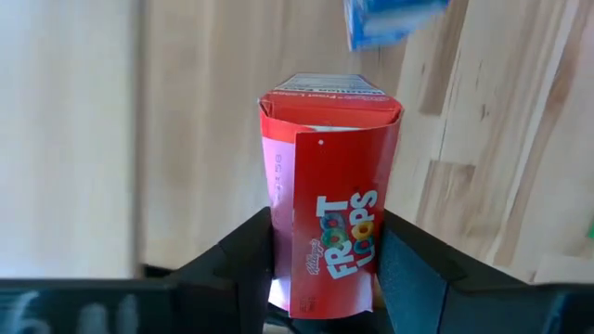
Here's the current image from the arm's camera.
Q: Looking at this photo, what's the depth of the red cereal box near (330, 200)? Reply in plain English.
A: About 0.08m.
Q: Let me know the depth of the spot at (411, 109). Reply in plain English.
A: It's roughly 0.28m from the lens.
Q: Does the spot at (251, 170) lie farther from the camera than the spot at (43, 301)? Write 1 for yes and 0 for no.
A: 1
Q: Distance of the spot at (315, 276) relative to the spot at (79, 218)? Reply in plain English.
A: Around 0.35m, point to point.
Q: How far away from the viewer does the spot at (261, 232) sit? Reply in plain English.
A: 0.08m.
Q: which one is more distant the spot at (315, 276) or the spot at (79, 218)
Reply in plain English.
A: The spot at (79, 218) is more distant.
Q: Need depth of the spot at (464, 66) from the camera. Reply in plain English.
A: It's about 0.27m away.
